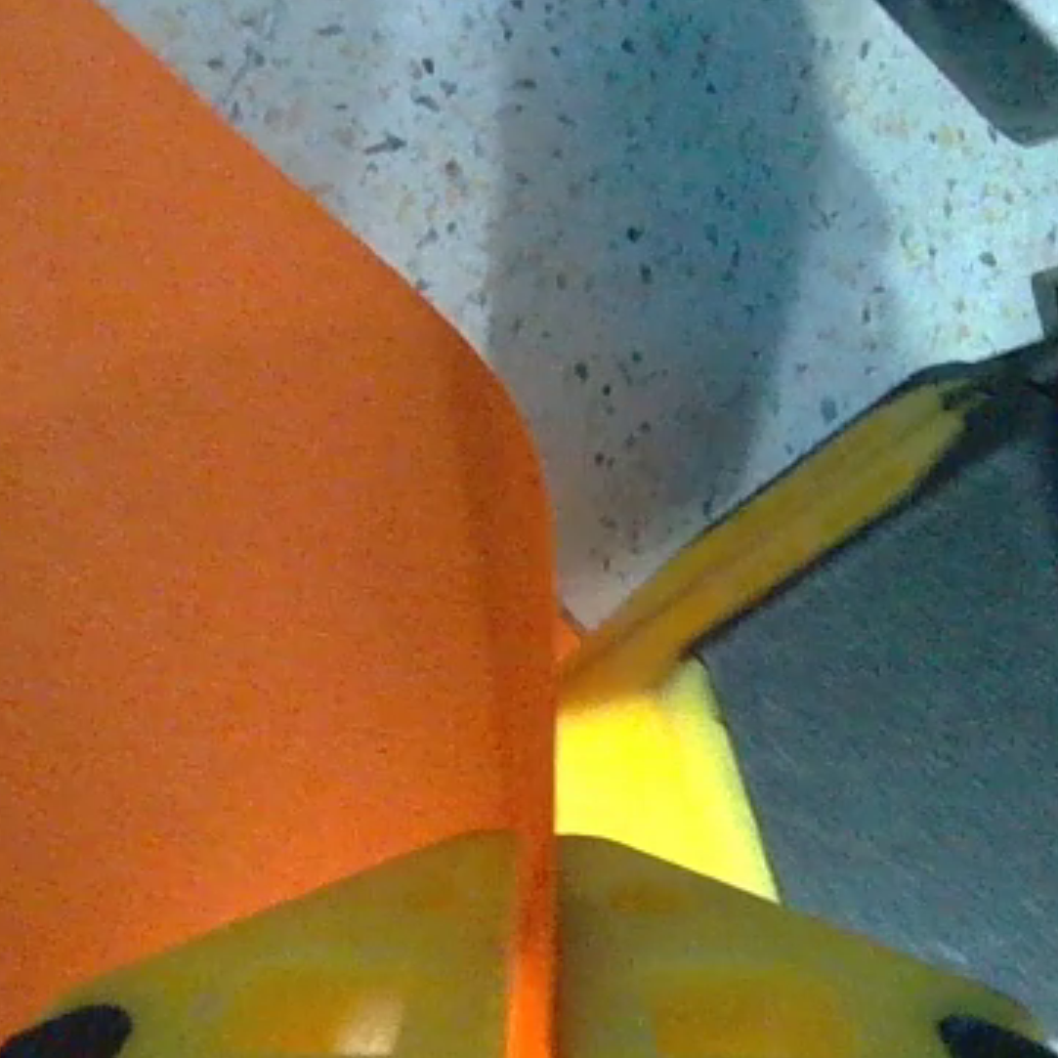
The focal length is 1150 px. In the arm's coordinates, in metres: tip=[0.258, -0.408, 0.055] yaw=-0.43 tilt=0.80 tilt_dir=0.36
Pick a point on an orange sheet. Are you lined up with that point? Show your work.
Orange sheet: pixel (63, 537)
Spot straight below the gripper: (319, 805)
Error right in the picture ≈ -0.028 m
Error up in the picture ≈ 0.029 m
Picture right, in the arm's axes = (cos(yaw), sin(yaw)) = (cos(-0.43), sin(-0.43)) = (0.909, -0.417)
Picture up, in the arm's axes = (-sin(yaw), cos(yaw)) = (0.417, 0.909)
Move = error right · picture right + error up · picture up = -0.028 · (0.909, -0.417) + 0.029 · (0.417, 0.909) = (-0.013, 0.038) m
Goal = tip + move = (0.258, -0.408) + (-0.013, 0.038) = (0.245, -0.370) m
Length of the move = √((-0.013)² + 0.038²) = 0.040 m
Lined up (within 0.02 m)? 0.040 ≥ 0.02, so no
